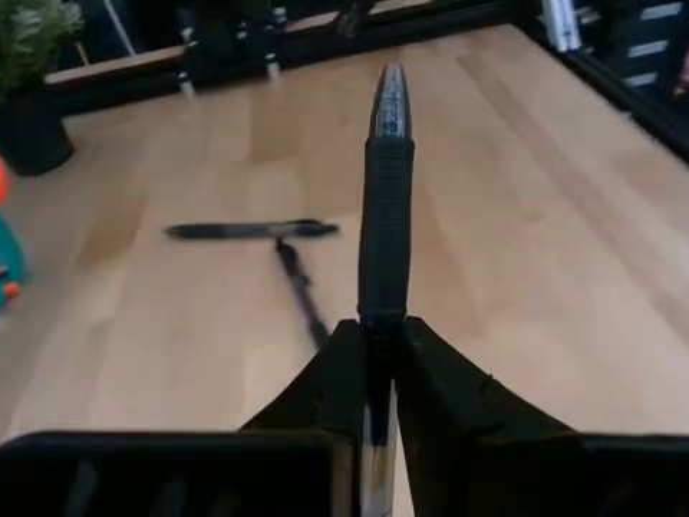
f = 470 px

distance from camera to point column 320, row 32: 22.7 inches
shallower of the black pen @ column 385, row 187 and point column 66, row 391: The black pen @ column 385, row 187
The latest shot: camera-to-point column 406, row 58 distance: 21.6 inches
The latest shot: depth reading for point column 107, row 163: 18.7 inches
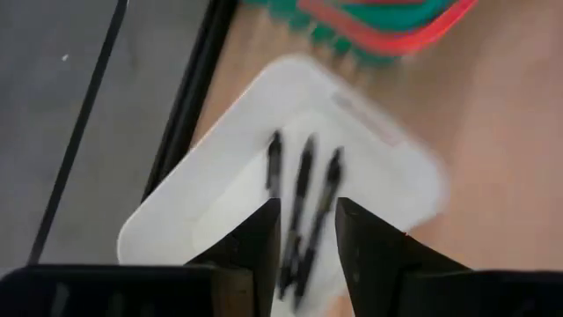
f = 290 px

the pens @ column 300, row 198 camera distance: 9.7 inches
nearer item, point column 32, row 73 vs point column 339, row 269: Point column 339, row 269
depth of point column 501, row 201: 8.2 inches
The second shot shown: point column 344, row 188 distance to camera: 9.4 inches
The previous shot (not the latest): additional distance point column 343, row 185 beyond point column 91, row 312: 2.4 inches
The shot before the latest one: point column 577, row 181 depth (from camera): 13.6 inches
